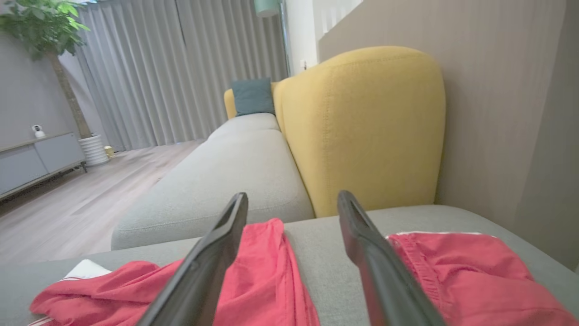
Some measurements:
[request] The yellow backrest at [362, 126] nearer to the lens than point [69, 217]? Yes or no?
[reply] Yes.
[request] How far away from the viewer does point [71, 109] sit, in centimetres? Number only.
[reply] 275.1
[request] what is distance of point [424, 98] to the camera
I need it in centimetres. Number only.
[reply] 46.3
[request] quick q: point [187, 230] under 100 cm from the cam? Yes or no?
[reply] Yes.
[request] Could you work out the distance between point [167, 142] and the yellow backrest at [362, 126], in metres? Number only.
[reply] 3.858
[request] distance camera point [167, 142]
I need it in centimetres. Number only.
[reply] 362.8
